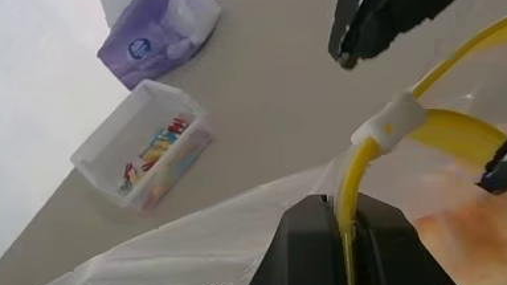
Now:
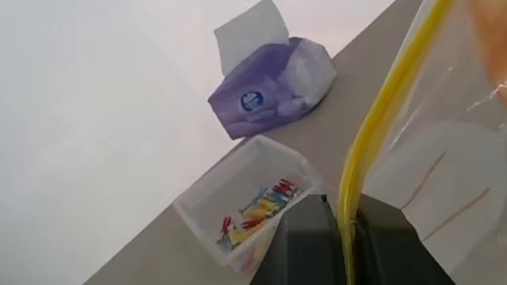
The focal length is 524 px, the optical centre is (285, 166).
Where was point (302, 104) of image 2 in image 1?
[189, 43]
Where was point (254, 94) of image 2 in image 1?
[141, 41]
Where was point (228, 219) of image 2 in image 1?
[129, 165]
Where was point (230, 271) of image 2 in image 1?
[133, 211]
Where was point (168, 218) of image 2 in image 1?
[76, 177]
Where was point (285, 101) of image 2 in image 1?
[173, 44]
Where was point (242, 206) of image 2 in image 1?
[142, 150]
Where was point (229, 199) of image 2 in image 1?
[128, 146]
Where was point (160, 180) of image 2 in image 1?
[71, 145]
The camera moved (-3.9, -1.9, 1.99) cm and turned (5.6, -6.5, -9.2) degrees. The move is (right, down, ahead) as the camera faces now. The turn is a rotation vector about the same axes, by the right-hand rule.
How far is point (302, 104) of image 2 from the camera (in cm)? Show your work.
Match in image 1: (189, 43)
Lens distortion: small
With the camera's turn undone = (189, 43) rotated by (-5.6, 6.5, 9.2) degrees = (267, 88)
Disparity in x = 267 - 302 = -35 px
Pixels from centre = 267 - 285 = -18 px
Depth = (focal length × move right - pixels from centre × move ahead) / disparity = (524 × (-3.9) - (-18) × 1.99) / (-35) = (-2043.6 - (-35.82)) / (-35) = -2007.78 / (-35) = 57.4 cm
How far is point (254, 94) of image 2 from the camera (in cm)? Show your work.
Match in image 1: (141, 41)
Lens distortion: small
With the camera's turn undone = (141, 41) rotated by (-5.6, 6.5, 9.2) degrees = (222, 80)
Disparity in x = 222 - 254 = -32 px
Pixels from centre = 222 - 285 = -63 px
Depth = (focal length × move right - pixels from centre × move ahead) / disparity = (524 × (-3.9) - (-63) × 1.99) / (-32) = (-2043.6 - (-125.37)) / (-32) = -1918.23 / (-32) = 59.9 cm
